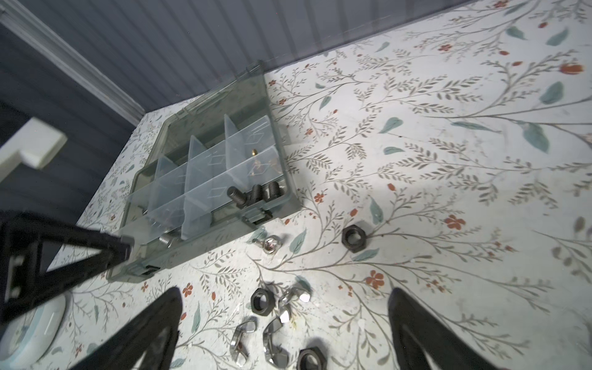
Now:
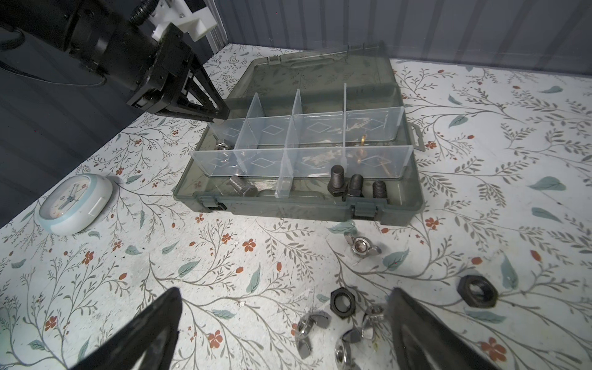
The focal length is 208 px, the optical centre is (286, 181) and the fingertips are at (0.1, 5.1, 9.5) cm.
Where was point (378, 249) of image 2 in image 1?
[284, 240]
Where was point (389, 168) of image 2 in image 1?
[277, 168]
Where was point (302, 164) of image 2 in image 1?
[211, 197]
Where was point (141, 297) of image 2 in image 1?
out of view
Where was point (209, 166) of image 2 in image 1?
[141, 235]
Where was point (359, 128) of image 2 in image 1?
[247, 145]
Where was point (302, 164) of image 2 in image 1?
[211, 198]
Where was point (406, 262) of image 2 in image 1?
[306, 240]
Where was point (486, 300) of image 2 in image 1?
[360, 242]
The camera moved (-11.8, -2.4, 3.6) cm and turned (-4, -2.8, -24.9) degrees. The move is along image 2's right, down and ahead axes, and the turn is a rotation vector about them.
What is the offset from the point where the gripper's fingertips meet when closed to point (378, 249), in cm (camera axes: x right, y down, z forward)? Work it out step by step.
In image 1: (284, 240)
Lens distortion: small
Without the rotation = (284, 240) rotated by (4, 2.8, 24.9) degrees = (273, 221)
Disparity in x = 273 − 378 = -105 px
Pixels from centre = 273 − 286 = -13 px
Depth = (focal length × move right − pixels from centre × move ahead) / disparity = (208 × (-11.8) − (-13) × 3.6) / (-105) = (-2454.4 − (-46.8)) / (-105) = -2407.6 / (-105) = 22.9 cm
Right of the camera ≈ 10.2 cm
Down from the camera ≈ 7.0 cm
From the fingertips = (right, down, depth) − fingertips = (10.2, 7.0, 22.9) − (0.1, 5.1, 9.5) = (10.1, 1.9, 13.4) cm
Between the fingers? no
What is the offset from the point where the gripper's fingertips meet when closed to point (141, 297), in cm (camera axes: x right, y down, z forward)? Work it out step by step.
In image 1: out of view, so can't triangulate
Estimated depth ≈ 25.8 cm
Right of the camera ≈ -18.1 cm
Down from the camera ≈ 13.5 cm
From the fingertips = (right, down, depth) − fingertips = (-18.1, 13.5, 25.8) − (0.1, 5.1, 9.5) = (-18.2, 8.4, 16.3) cm
Between the fingers? no
